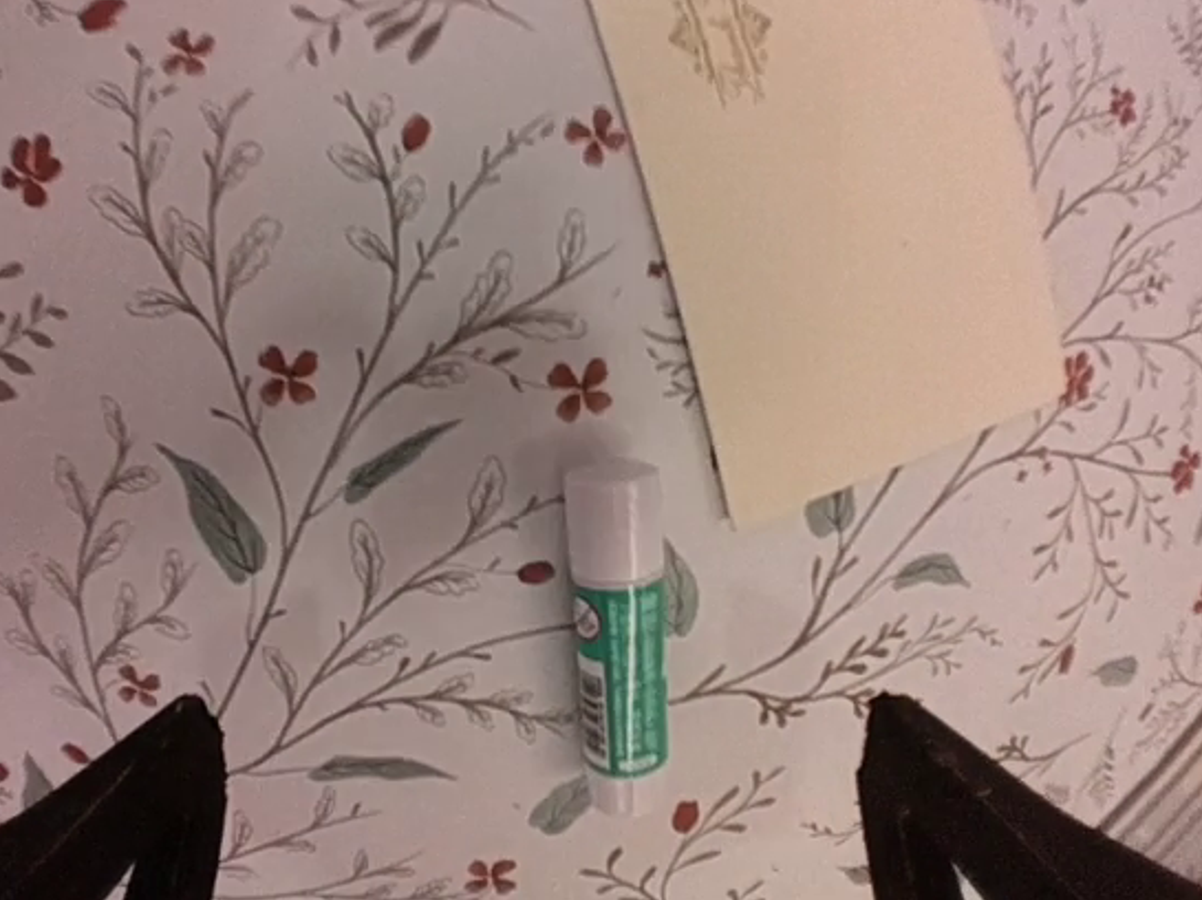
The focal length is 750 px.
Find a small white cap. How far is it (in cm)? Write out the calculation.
Position in the image: (612, 495)
Opposite edges: (611, 460), (616, 585)
Size in pixels = √((616 - 611)² + (585 - 460)²) = 125 px
Real size ≈ 2.6 cm
Distance from the camera = focal length · real size / size in pixels = 750 · 2.6 / 125 = 15.6 cm
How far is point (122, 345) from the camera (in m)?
0.148
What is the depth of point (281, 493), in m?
0.155
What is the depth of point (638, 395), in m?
0.162
